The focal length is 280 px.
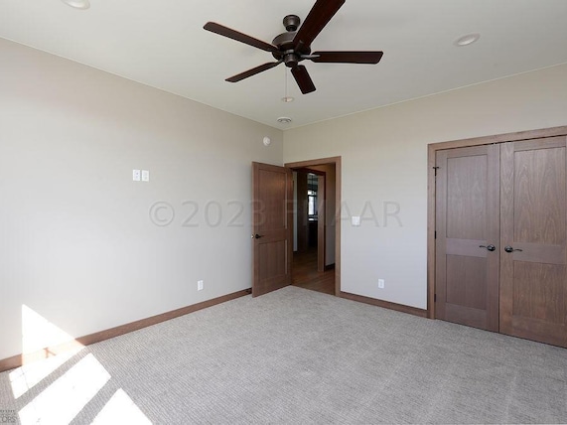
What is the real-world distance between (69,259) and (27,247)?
34cm

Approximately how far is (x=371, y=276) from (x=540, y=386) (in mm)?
2020

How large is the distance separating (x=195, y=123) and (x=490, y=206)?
12.1ft

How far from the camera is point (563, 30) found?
2293 mm

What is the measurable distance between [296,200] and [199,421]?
7.12 meters

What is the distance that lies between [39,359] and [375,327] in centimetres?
338

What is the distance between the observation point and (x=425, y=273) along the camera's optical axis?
3589mm

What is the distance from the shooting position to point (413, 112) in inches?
145

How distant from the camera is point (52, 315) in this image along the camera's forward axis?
2.56 meters

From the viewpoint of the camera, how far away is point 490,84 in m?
3.17

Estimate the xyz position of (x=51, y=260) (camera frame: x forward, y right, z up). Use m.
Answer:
(2.55, -2.17, -0.45)

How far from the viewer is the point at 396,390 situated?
2141mm

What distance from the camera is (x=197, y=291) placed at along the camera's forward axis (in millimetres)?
3758

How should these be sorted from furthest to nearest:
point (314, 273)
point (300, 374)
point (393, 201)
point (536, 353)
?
point (314, 273)
point (393, 201)
point (536, 353)
point (300, 374)

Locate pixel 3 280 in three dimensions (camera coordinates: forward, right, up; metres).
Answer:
(2.30, -2.37, -0.57)

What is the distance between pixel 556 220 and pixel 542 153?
69cm

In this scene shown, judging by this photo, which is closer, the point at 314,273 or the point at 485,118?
the point at 485,118

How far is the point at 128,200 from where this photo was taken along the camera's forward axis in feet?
10.1

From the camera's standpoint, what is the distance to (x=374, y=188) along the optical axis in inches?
158

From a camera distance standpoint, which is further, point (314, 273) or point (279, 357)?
point (314, 273)

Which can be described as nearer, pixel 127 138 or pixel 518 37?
pixel 518 37

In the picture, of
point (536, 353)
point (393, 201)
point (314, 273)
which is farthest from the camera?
point (314, 273)

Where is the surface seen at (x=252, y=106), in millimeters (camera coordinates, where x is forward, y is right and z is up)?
(3905, -434, 1475)
